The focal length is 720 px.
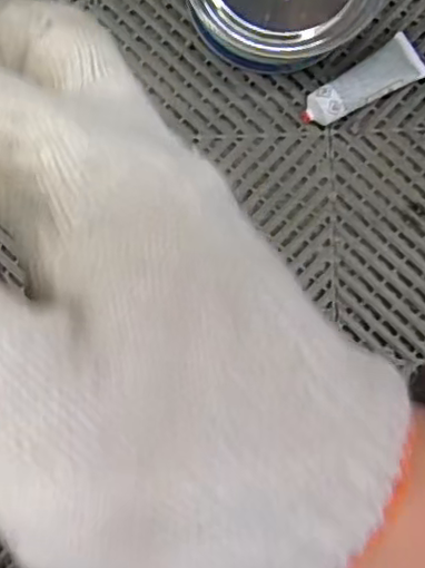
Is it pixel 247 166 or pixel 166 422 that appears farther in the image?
pixel 247 166

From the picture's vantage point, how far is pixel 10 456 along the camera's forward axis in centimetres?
10.9

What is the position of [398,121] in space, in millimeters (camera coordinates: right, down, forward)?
(157, -137, 618)

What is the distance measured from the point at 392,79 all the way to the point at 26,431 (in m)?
0.545

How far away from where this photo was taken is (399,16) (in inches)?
23.96

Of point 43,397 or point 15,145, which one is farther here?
point 15,145

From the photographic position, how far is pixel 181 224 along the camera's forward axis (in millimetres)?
132

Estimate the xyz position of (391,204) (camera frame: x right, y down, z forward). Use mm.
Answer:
(150, -68, 625)

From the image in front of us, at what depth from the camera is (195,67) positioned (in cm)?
61.1

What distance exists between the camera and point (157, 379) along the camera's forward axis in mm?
117

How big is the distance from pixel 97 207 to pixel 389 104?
0.531 meters

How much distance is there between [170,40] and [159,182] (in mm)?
512

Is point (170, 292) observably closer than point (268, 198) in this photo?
Yes

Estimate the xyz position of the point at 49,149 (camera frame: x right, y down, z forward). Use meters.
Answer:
(-0.031, -0.025, 0.133)

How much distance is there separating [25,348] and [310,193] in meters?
0.528

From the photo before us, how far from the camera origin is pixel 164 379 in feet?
0.386

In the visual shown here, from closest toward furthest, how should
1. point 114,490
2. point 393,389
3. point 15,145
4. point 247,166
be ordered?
point 114,490, point 15,145, point 393,389, point 247,166

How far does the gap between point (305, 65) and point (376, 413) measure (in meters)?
0.502

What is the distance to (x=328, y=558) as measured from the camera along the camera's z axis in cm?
13.4

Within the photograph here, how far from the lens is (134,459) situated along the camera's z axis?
0.365 feet

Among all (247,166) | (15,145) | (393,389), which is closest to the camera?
(15,145)

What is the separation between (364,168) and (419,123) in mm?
59

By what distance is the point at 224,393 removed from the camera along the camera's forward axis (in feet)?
0.401
